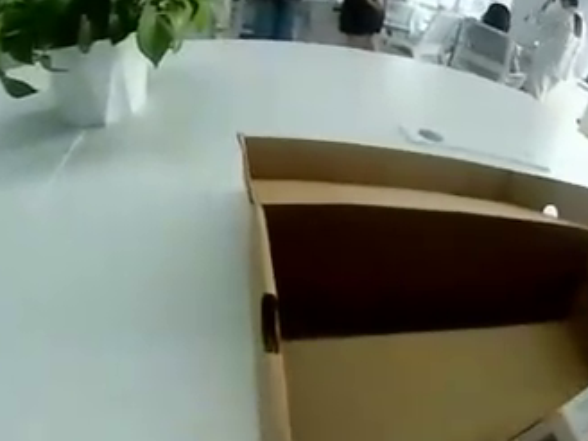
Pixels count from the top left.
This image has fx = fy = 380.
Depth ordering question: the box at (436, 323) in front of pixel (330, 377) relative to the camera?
No.
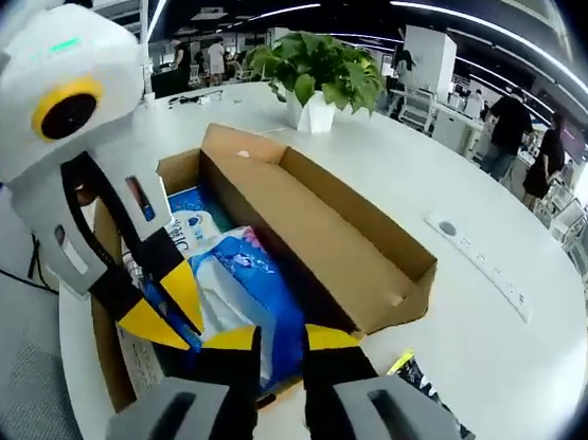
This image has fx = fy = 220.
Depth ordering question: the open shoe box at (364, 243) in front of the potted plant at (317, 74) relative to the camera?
Yes.
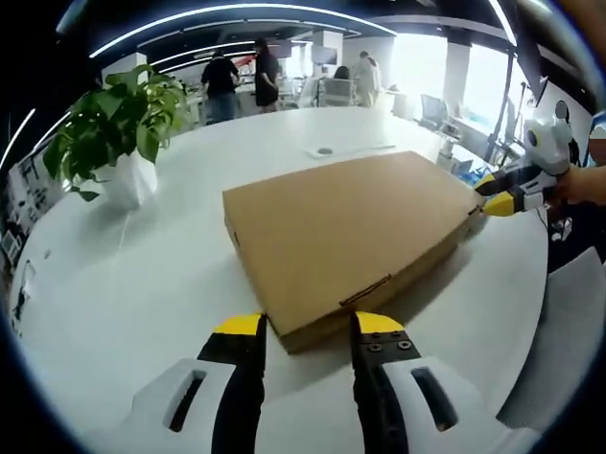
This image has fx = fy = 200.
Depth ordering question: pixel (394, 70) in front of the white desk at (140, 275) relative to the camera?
No.
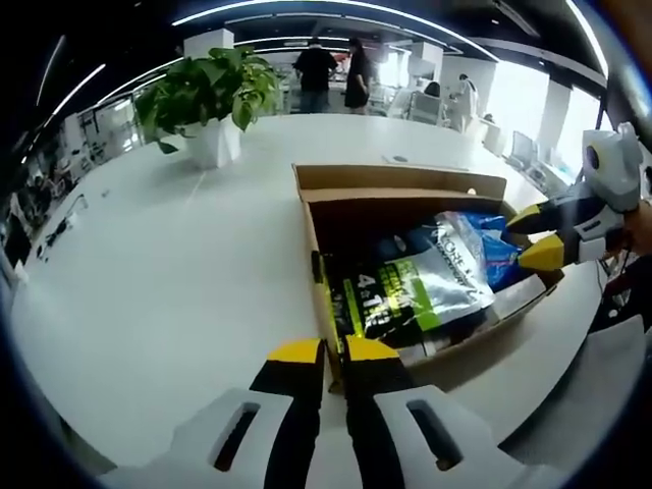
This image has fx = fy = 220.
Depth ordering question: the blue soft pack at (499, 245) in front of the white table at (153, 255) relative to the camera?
Yes.
